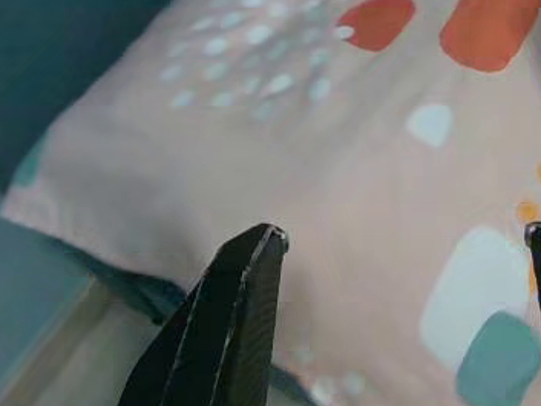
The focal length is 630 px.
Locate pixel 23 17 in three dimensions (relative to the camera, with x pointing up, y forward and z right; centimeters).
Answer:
(12.7, 45.1, -16.6)

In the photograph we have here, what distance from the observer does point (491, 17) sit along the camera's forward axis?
327 mm

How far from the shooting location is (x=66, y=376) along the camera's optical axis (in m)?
0.865

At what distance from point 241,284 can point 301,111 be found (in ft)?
0.849

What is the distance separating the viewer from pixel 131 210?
0.384 m

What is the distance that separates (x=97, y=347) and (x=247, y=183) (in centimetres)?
61.4

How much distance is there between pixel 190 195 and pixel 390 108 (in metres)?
0.118

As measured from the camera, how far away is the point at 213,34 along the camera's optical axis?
1.339 ft

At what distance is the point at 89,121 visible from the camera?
0.418 metres

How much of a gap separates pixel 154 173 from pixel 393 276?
6.07 inches

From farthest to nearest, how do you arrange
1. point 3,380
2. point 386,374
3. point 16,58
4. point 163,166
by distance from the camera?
1. point 3,380
2. point 16,58
3. point 163,166
4. point 386,374

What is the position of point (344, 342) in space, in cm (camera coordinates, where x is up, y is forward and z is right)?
(-6.8, 30.7, 3.6)

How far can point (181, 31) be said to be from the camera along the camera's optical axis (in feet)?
1.387

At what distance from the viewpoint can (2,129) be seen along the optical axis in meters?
0.488

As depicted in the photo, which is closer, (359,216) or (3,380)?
(359,216)

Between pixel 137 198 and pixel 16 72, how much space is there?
16.0 cm

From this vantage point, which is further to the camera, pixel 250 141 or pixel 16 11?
pixel 16 11

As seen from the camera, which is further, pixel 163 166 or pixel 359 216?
pixel 163 166

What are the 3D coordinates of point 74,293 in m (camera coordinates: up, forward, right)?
(-0.113, 0.840, -0.242)

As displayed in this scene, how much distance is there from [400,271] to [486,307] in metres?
0.045

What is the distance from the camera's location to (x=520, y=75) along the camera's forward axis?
310 mm

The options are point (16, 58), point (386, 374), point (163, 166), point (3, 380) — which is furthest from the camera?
point (3, 380)

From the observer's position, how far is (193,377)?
7.6 cm
